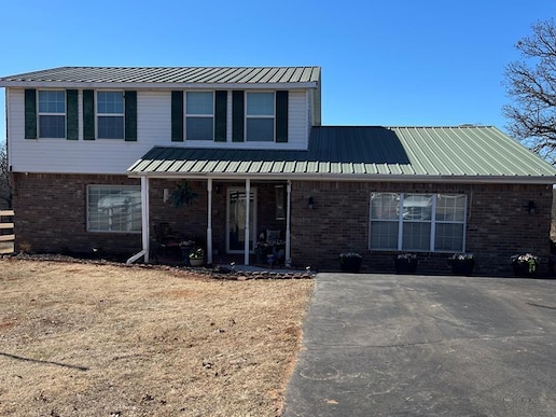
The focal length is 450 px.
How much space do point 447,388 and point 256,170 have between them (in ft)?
27.8

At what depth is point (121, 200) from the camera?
14.3 m

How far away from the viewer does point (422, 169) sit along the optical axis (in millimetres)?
11915

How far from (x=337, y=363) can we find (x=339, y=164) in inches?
322

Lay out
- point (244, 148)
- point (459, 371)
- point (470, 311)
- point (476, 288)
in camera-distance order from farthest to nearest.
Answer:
point (244, 148), point (476, 288), point (470, 311), point (459, 371)

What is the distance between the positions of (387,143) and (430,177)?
10.8 ft

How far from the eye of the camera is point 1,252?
1483 cm

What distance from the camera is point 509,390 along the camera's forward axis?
4155mm

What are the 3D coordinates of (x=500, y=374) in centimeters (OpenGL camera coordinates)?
(229, -170, -456)

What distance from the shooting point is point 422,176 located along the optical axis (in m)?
11.5

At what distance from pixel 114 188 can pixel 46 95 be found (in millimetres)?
3483

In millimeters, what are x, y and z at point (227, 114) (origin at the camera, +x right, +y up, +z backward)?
(-1506, 2826, -13837)

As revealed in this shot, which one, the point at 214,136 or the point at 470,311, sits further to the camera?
the point at 214,136

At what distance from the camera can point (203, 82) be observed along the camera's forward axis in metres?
13.8

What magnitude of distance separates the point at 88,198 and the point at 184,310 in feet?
27.6

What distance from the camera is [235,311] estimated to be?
7.23 meters

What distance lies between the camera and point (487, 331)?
6164mm

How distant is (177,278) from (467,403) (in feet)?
25.5

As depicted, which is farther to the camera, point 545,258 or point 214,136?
point 214,136

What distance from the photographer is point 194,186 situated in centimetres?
1385

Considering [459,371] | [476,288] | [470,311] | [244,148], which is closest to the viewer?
[459,371]

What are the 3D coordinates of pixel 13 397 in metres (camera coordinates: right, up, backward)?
(-2.39, -1.70, -4.09)
